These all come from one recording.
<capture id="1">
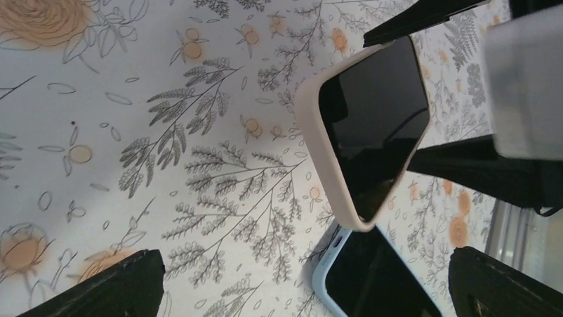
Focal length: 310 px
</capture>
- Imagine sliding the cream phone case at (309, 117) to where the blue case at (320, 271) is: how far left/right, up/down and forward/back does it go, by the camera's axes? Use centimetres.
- right: 1.1 cm, down: 9.6 cm and forward: 8.7 cm
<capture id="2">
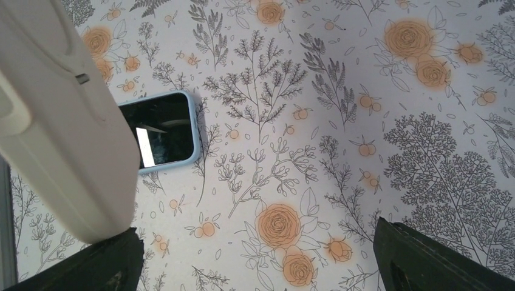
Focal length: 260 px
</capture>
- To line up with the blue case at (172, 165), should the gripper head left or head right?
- left
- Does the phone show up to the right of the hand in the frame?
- no
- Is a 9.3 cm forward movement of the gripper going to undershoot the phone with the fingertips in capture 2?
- yes
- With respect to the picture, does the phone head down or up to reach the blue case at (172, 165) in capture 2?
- down
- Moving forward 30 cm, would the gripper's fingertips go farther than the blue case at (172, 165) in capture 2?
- yes
